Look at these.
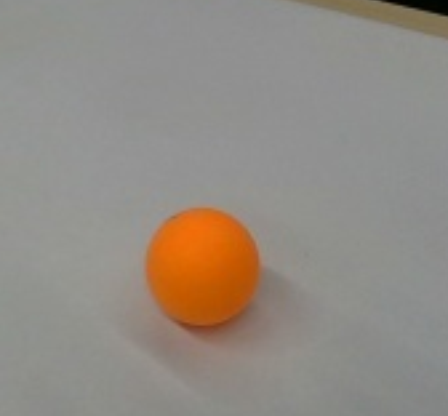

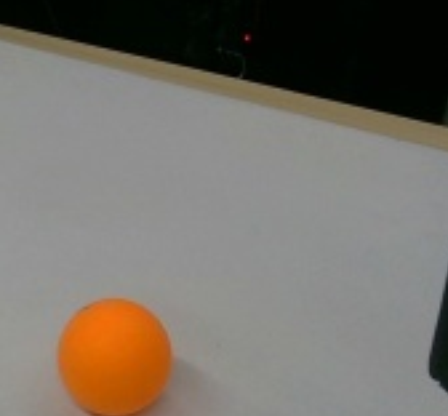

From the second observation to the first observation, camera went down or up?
Down.

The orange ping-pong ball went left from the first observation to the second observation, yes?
Yes.

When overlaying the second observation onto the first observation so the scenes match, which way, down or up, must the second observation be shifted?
Up.

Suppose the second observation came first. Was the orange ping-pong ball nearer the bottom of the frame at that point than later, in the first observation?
Yes.

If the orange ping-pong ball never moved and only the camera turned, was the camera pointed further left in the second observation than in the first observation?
No.

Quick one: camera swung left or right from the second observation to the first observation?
Left.

